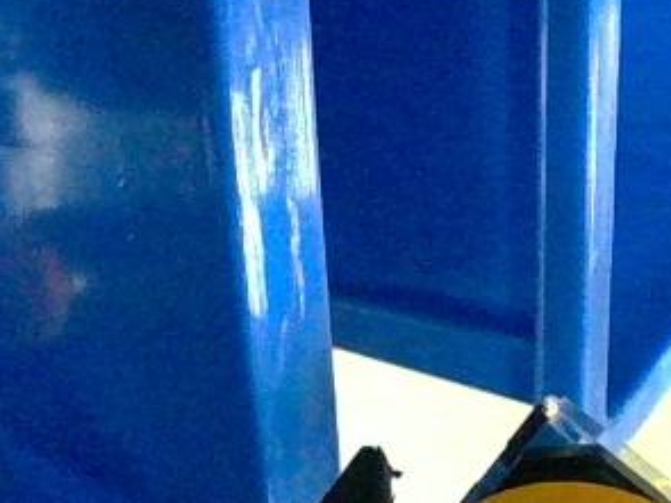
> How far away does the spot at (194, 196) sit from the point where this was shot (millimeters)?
147mm
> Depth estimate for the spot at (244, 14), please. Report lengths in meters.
0.133m
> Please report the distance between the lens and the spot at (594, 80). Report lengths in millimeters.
211mm
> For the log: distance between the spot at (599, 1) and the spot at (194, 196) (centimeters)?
11.3cm
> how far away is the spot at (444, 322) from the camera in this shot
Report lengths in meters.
0.267m
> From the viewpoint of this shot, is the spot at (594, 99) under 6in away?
no
